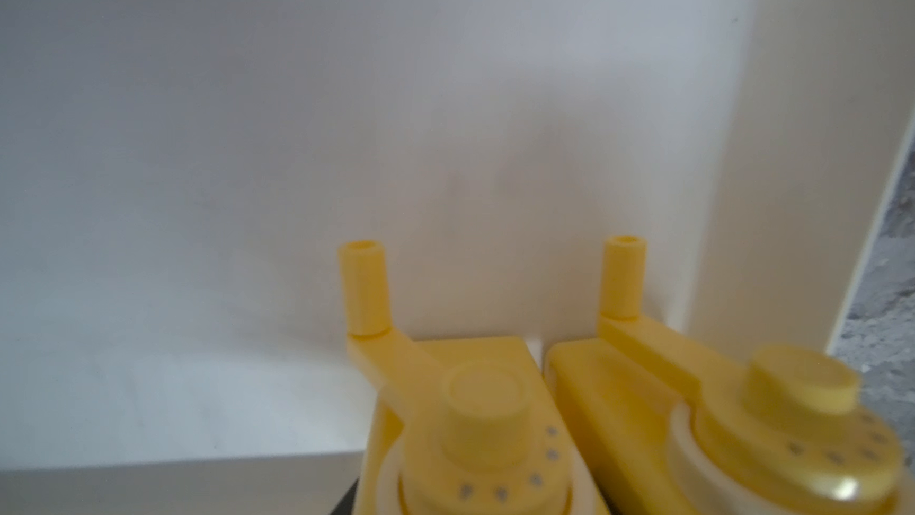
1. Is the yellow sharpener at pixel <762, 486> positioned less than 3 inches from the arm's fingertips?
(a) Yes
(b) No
a
